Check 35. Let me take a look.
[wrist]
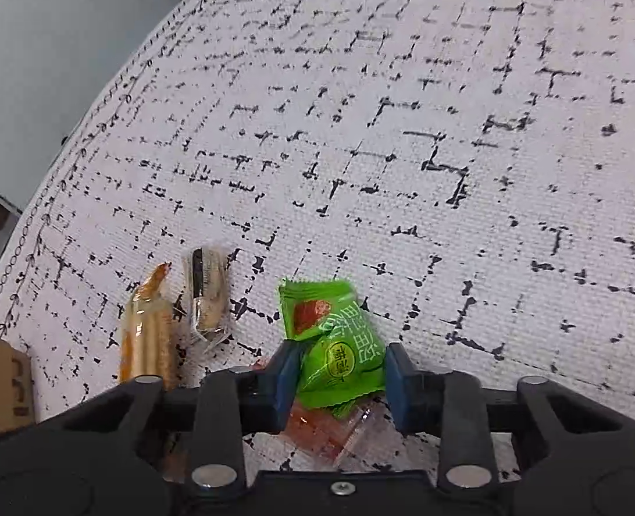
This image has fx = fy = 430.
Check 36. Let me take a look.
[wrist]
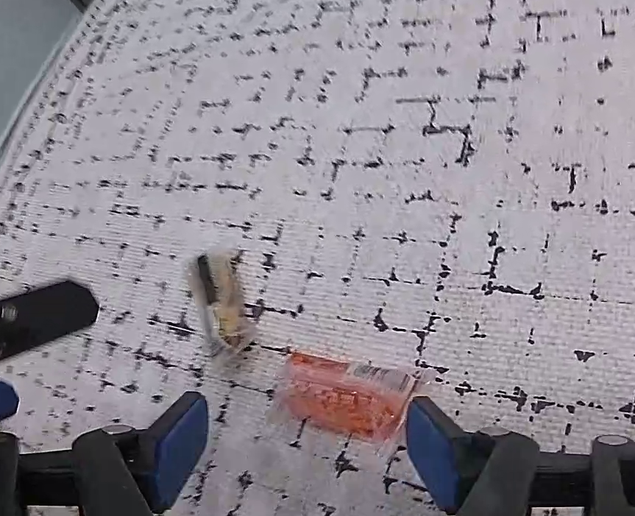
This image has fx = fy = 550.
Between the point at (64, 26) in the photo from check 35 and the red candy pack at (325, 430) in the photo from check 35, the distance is 1.41m.
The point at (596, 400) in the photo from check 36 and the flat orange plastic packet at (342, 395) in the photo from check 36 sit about 0.10m from each other.
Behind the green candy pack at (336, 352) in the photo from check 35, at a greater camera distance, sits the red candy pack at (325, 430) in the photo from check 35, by 0.02m.
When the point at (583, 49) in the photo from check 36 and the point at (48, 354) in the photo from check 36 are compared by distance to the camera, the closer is the point at (583, 49) in the photo from check 36.
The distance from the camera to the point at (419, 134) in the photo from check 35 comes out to 0.22m.
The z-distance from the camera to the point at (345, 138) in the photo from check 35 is 0.24m.
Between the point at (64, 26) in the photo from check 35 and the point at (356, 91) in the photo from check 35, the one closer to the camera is the point at (356, 91) in the photo from check 35.
